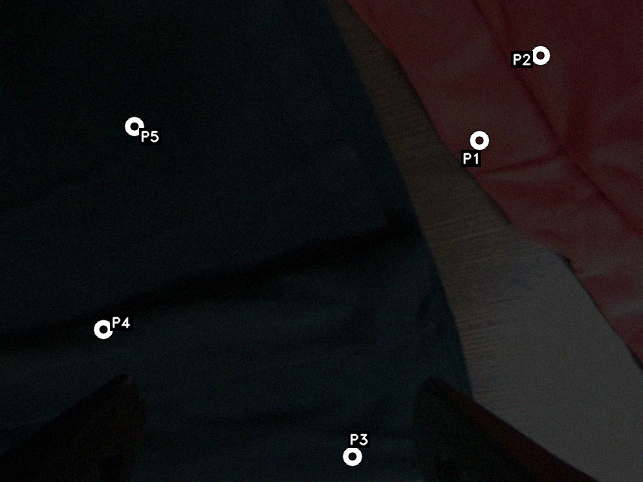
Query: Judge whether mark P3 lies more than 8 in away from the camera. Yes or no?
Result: yes
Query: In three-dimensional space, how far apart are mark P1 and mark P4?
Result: 9.0 in
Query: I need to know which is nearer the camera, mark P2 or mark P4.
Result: mark P2
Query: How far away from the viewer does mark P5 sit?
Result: 8.7 in
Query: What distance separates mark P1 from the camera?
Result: 7.5 in
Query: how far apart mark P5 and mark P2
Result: 7.4 in
